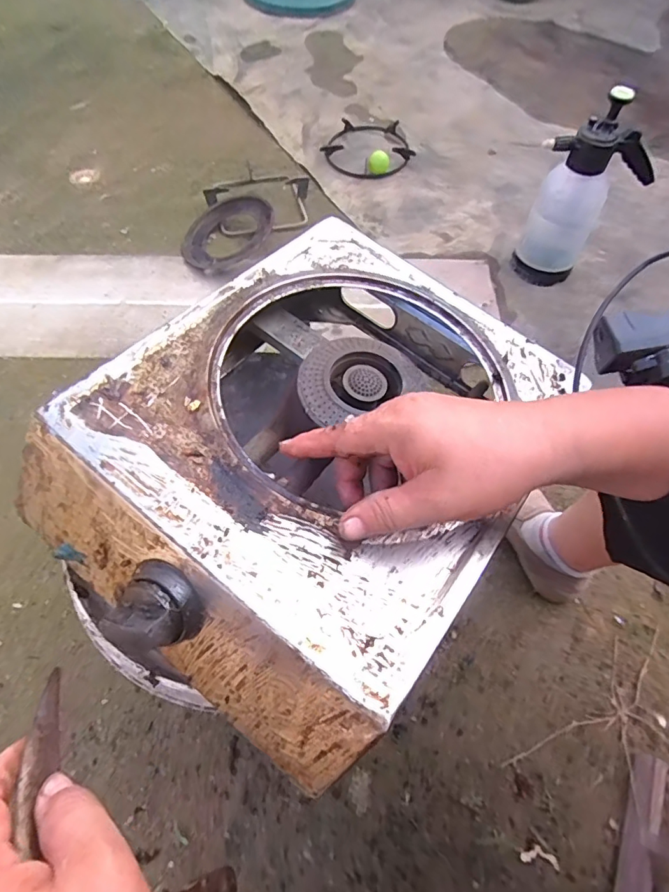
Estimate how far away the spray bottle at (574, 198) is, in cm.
92.4
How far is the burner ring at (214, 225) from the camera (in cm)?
107.0
